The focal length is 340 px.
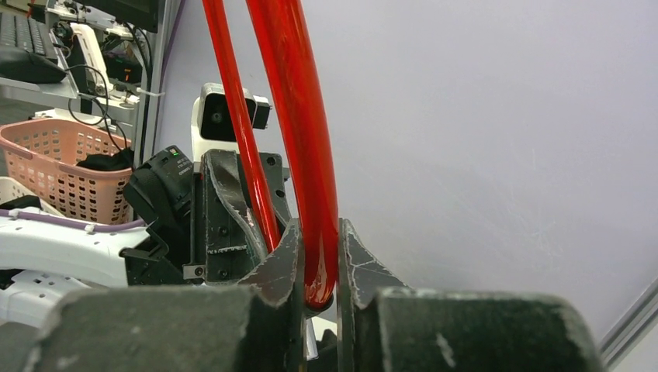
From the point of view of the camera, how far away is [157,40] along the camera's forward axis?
0.572 metres

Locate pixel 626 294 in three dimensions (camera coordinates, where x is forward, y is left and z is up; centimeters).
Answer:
(64.6, -58.1, -20.8)

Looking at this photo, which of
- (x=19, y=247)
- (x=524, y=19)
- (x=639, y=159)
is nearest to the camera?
(x=19, y=247)

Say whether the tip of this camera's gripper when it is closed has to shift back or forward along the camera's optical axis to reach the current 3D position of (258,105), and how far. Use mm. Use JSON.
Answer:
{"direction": "forward", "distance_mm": 130}

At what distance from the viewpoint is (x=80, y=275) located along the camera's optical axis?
1.182 feet

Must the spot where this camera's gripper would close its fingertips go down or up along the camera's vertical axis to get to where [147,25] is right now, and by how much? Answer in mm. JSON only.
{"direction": "up", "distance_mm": 240}

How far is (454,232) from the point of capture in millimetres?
653

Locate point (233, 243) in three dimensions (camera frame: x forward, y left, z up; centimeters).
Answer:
(23.1, 6.5, -3.9)

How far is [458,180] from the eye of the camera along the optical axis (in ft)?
2.021

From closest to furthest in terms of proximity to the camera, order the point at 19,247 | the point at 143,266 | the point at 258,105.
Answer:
the point at 258,105 < the point at 143,266 < the point at 19,247

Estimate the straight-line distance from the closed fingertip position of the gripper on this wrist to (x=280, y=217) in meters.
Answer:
0.077

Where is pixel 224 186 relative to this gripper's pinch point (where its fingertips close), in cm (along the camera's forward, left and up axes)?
(8.3, 7.0, 1.7)

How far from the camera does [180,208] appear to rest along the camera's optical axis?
308 mm

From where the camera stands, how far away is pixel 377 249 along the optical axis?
691 millimetres

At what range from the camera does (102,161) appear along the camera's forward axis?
77.0 cm

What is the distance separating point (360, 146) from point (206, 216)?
0.417m

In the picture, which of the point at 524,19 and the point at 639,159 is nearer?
the point at 524,19

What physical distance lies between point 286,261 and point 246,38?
0.585 meters

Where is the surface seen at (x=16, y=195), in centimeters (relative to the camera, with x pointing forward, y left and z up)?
(66.5, 62.1, -1.7)

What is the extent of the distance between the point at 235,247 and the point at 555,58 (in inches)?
22.51

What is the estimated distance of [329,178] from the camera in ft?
0.376

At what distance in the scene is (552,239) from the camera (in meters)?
0.629

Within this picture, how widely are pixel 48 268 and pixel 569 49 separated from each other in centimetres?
76.4

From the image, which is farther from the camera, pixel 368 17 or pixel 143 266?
pixel 368 17

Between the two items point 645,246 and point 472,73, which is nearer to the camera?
point 472,73

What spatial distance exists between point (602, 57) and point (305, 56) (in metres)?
0.622

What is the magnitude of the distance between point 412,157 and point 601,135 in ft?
1.013
